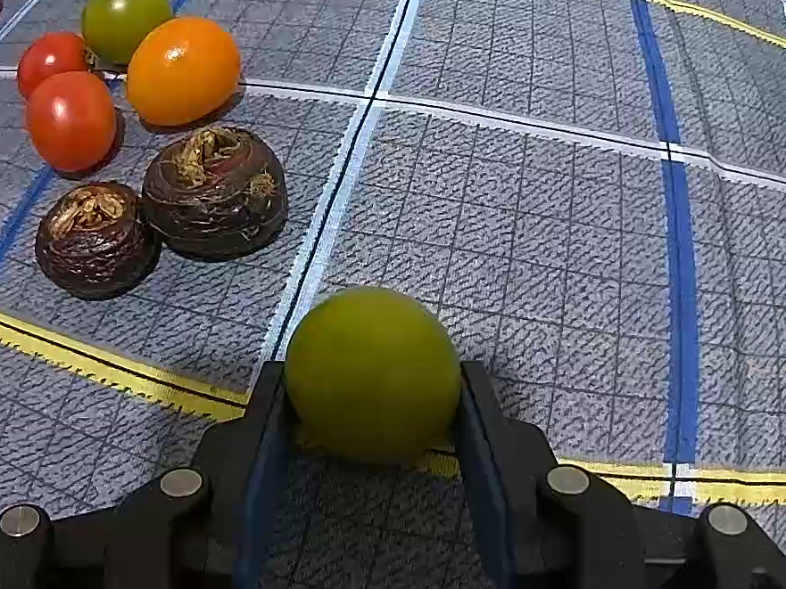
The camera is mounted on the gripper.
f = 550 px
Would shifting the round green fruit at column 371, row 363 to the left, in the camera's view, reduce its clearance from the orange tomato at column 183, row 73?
yes
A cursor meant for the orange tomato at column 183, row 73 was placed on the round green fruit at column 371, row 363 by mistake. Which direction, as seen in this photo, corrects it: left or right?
left
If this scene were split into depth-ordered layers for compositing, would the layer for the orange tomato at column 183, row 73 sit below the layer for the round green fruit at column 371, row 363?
yes
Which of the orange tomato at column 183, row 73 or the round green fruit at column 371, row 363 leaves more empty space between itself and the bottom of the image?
the orange tomato
